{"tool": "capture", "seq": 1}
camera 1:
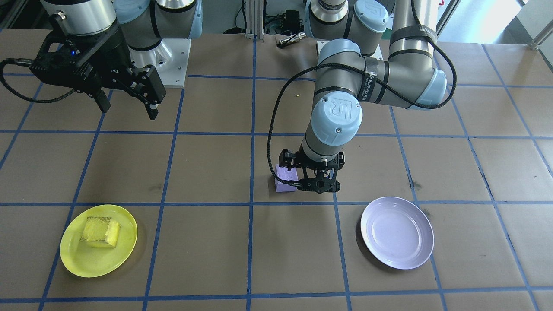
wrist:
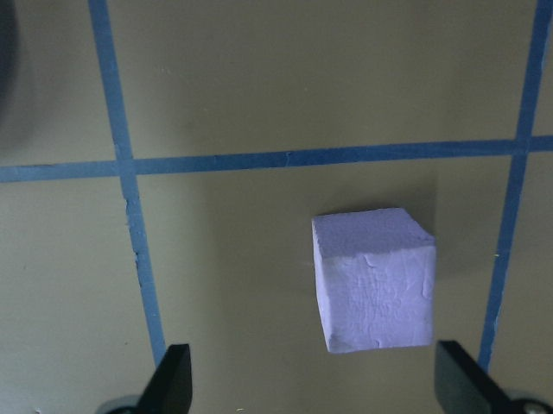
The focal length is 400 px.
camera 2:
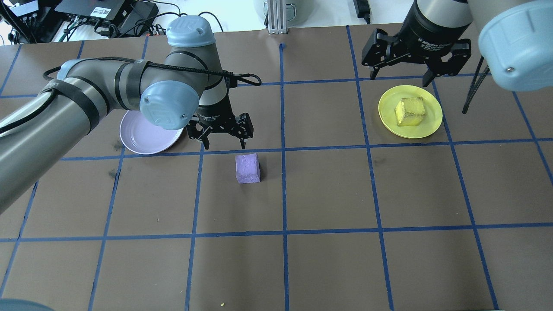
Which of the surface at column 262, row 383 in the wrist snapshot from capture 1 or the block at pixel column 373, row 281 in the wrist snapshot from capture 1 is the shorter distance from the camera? block at pixel column 373, row 281 in the wrist snapshot from capture 1
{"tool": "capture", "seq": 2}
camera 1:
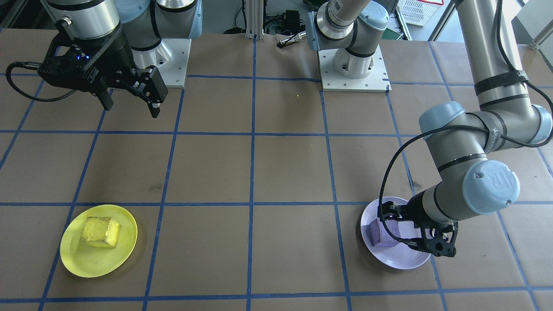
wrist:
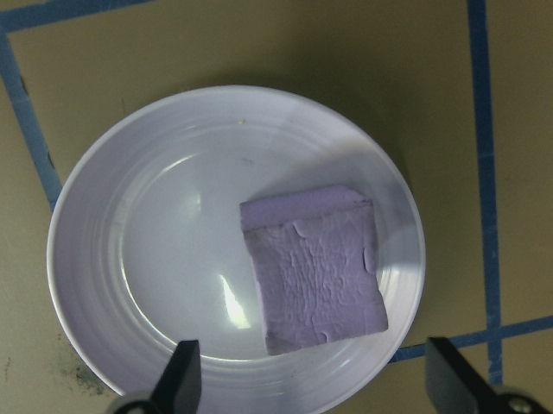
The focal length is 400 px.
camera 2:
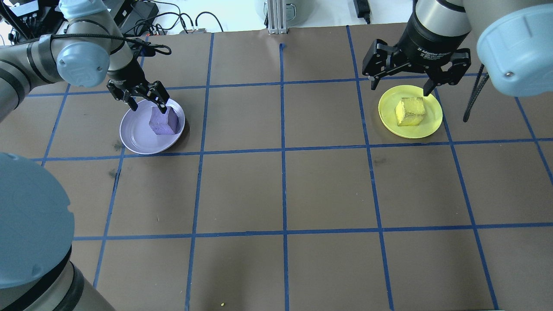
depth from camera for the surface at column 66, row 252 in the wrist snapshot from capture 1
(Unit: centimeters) 25.9
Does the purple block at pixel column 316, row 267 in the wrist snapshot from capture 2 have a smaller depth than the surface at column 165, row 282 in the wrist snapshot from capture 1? yes
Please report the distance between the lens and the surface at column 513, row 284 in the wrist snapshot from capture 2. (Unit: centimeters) 25.3
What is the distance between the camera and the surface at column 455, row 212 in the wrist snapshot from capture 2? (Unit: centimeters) 23.6
